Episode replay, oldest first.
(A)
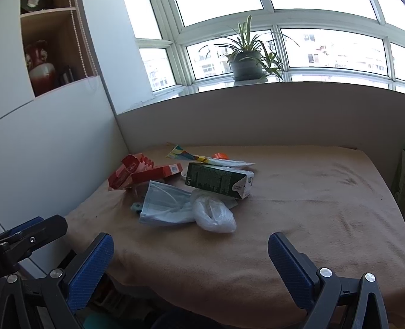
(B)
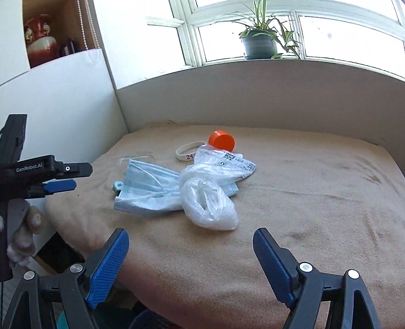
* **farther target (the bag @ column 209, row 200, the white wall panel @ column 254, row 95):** white wall panel
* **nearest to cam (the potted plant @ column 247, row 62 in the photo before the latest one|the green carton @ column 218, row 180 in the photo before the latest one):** green carton
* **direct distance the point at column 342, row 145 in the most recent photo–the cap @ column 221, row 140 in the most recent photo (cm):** 27.2
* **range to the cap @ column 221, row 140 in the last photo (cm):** 33.5
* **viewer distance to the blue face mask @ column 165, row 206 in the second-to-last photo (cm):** 32.1
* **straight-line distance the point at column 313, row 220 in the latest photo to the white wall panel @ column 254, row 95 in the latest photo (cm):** 35.7
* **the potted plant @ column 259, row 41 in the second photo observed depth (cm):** 52.7
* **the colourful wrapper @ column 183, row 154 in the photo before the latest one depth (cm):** 30.9
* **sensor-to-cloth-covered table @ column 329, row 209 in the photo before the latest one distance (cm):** 24.9
